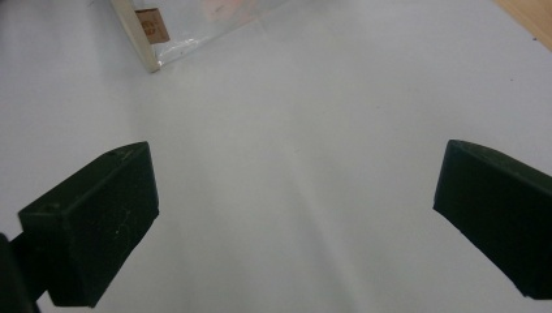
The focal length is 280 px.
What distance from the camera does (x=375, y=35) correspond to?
27.0 cm

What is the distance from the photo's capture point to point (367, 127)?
0.769ft

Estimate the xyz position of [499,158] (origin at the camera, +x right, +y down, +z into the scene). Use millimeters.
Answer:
(58, 1, 73)

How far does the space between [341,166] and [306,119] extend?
50mm

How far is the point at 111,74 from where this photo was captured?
0.266 metres

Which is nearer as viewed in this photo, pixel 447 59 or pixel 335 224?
pixel 335 224

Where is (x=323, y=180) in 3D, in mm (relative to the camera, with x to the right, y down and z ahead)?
(37, 19, 219)

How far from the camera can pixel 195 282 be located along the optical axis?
0.641ft

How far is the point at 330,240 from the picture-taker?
0.663 ft

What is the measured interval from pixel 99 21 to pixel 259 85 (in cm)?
18.9

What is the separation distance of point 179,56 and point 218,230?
16.9cm

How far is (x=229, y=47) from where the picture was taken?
272 millimetres

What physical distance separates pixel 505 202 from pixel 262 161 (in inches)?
6.81

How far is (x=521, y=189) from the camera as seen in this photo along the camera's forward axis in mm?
64

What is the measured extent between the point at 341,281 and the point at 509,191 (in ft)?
0.484

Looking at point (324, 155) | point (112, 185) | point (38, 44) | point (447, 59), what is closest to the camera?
point (112, 185)

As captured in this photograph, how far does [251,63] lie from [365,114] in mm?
113

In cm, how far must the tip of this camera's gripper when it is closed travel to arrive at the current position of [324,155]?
11.8

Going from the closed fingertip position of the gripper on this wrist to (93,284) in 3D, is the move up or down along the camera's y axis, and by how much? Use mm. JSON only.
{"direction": "down", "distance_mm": 21}

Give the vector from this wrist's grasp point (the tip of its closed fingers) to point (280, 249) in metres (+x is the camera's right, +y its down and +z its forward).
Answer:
(-0.005, 0.060, 0.089)

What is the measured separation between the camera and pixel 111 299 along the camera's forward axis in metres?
0.194

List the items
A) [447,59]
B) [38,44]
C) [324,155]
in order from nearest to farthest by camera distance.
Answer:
[324,155], [447,59], [38,44]

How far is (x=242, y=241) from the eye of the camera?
204 mm

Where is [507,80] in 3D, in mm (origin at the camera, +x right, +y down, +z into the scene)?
(203, -67, 246)

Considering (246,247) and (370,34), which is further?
(370,34)

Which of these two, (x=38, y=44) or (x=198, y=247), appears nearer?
(x=198, y=247)

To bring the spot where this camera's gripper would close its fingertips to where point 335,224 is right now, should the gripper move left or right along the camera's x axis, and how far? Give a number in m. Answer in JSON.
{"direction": "right", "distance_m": 0.035}
